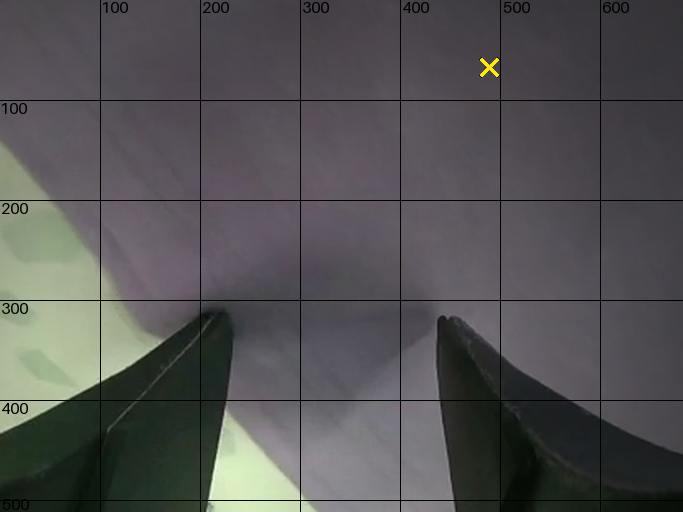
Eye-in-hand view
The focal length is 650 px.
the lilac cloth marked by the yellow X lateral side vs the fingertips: right
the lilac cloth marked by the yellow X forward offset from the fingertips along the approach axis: 1.3 inches
